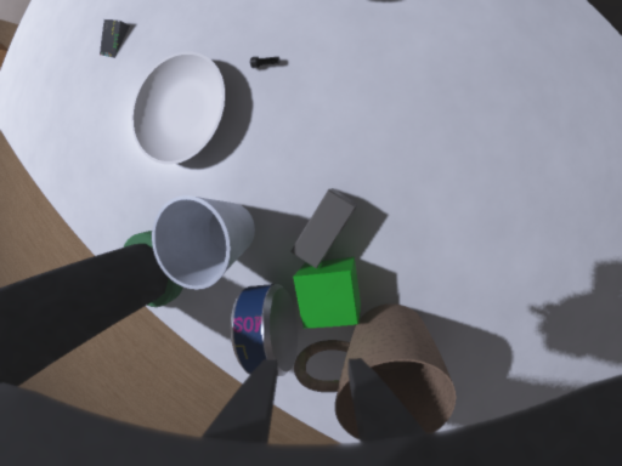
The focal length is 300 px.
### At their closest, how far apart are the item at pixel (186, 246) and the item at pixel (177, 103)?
49 mm

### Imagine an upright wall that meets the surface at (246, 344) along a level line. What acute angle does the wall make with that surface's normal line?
12°

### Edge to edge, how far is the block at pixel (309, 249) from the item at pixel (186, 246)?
41 mm

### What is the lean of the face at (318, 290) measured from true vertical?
90°

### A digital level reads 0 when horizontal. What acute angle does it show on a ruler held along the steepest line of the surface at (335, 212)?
0°

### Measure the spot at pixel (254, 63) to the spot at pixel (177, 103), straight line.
97 mm

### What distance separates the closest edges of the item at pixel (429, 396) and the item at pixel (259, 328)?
9 mm

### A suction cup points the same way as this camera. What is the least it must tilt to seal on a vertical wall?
76°

